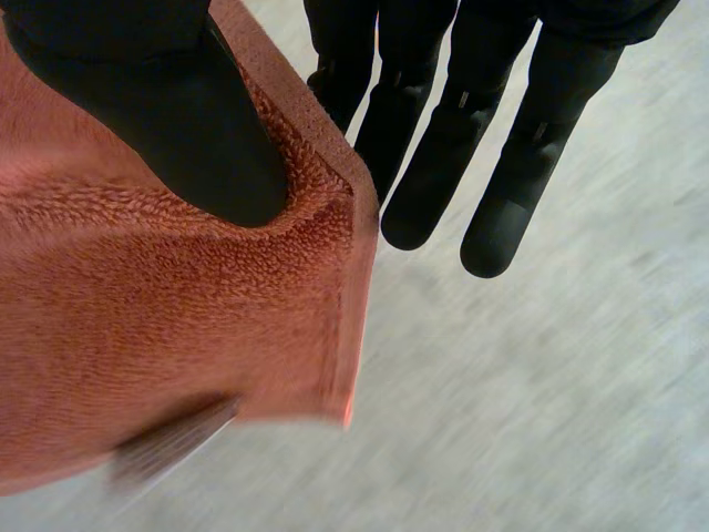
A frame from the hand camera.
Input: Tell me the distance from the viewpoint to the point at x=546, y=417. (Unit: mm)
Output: roughly 514 mm
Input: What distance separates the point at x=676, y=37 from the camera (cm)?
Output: roughly 60.5 cm
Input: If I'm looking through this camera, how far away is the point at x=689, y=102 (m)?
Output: roughly 0.589 m
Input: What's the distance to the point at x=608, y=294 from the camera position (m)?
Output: roughly 0.541 m
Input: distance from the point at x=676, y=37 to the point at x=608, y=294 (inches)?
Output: roughly 15.1 in
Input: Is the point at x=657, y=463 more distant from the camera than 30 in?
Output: no
